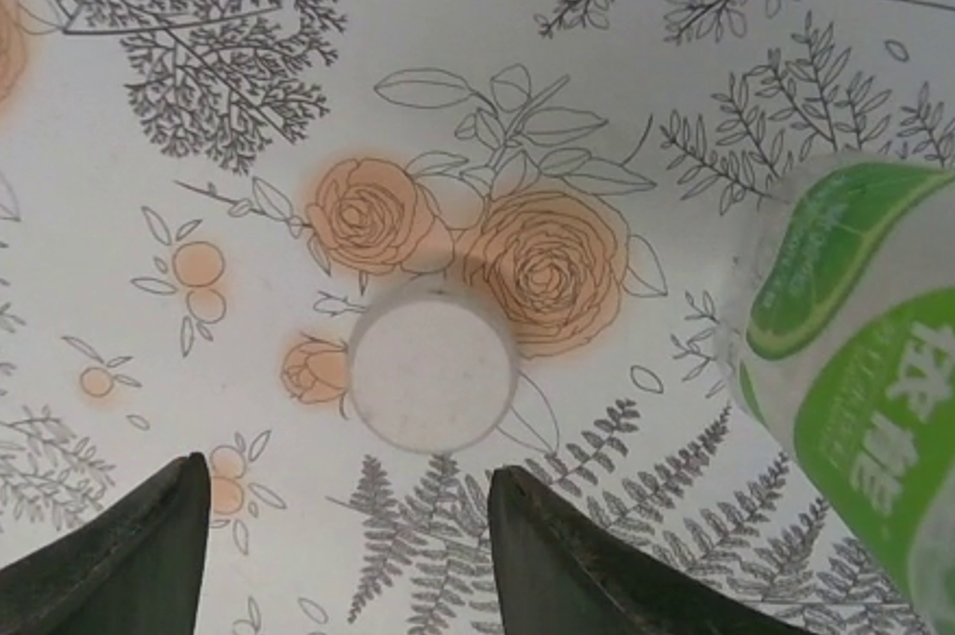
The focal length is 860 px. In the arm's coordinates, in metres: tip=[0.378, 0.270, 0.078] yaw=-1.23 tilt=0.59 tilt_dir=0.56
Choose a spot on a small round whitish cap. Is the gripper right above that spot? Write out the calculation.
Small round whitish cap: at (431, 372)
Spot straight below the gripper: (381, 389)
Error right in the picture ~ 0.011 m
Error up in the picture ~ 0.005 m
Picture right, in the arm's axes = (cos(yaw), sin(yaw)) = (cos(-1.23), sin(-1.23)) = (0.334, -0.942)
Picture up, in the arm's axes = (-sin(yaw), cos(yaw)) = (0.942, 0.334)
Move = error right * picture right + error up * picture up = 0.011 * (0.334, -0.942) + 0.005 * (0.942, 0.334) = (0.008, -0.009) m
Target = tip + move = (0.378, 0.270) + (0.008, -0.009) = (0.386, 0.261) m
Distance to move = sqrt(0.008**2 + (-0.009)**2) = 0.012 m
Lined up (within 0.02 m)? 0.012 < 0.02, so yes
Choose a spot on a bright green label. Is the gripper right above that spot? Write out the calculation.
Bright green label: at (886, 394)
Spot straight below the gripper: (381, 389)
Error right in the picture ~ 0.077 m
Error up in the picture ~ 0.026 m
Picture right, in the arm's axes = (cos(yaw), sin(yaw)) = (cos(-1.23), sin(-1.23)) = (0.334, -0.942)
Picture up, in the arm's axes = (-sin(yaw), cos(yaw)) = (0.942, 0.334)
Move = error right * picture right + error up * picture up = 0.077 * (0.334, -0.942) + 0.026 * (0.942, 0.334) = (0.050, -0.064) m
Target = tip + move = (0.378, 0.270) + (0.050, -0.064) = (0.428, 0.206) m
Distance to move = sqrt(0.050**2 + (-0.064)**2) = 0.081 m
Lined up (within 0.02 m)? 0.081 >= 0.02, so no
